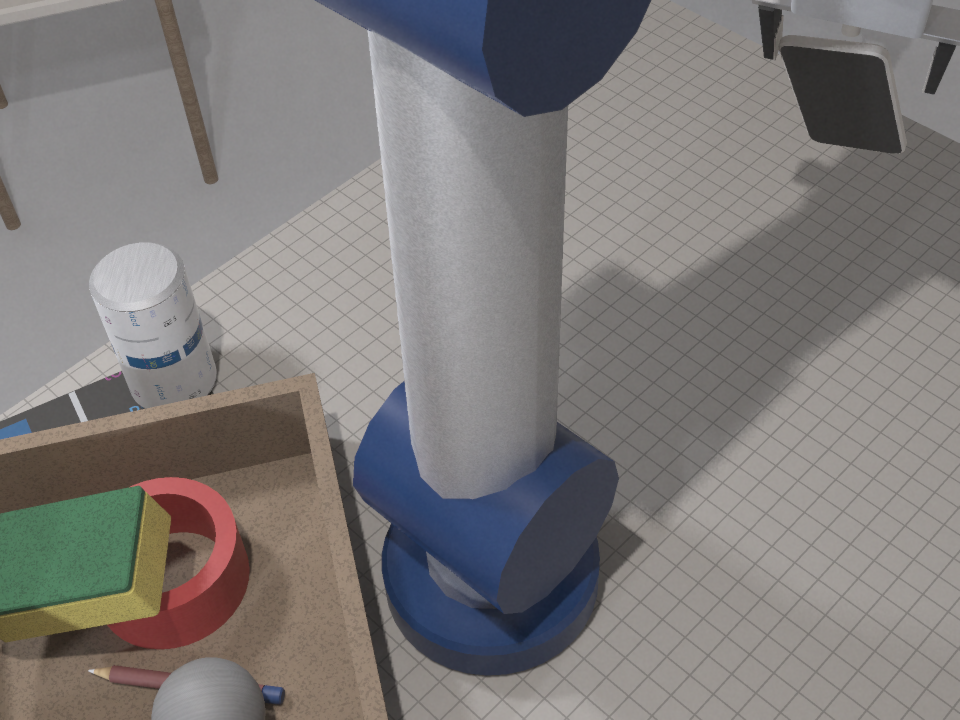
> I'm trying to figure out how much farther back the surface at (x=143, y=369) is than the surface at (x=562, y=507). Any idea?
195mm
> The can at (x=153, y=324) is how far from the camera?
878mm
> what is distance of the phone at (x=845, y=92) to the camera
893mm
> please estimate depth for the surface at (x=650, y=714)
789mm
> Which is closer to the camera if you compare the surface at (x=357, y=630) and the surface at (x=150, y=276)?
the surface at (x=357, y=630)
> What's the z-distance of the surface at (x=335, y=583) from the camera?
854mm
